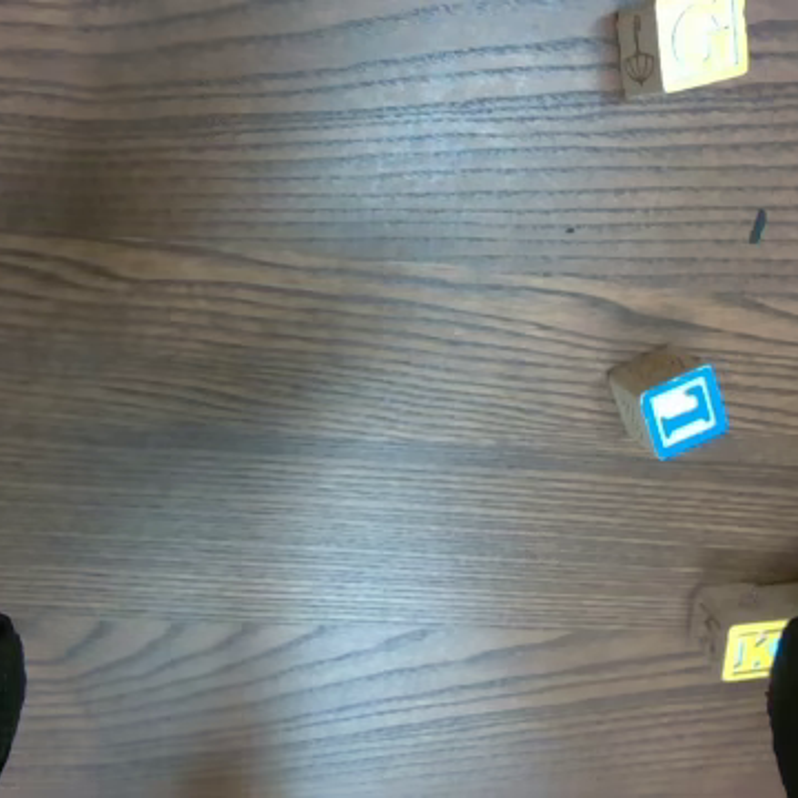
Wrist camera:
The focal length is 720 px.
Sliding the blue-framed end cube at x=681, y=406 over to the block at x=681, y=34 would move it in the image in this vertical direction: up.
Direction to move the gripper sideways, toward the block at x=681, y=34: right.
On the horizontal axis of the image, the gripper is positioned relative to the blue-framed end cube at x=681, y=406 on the left.
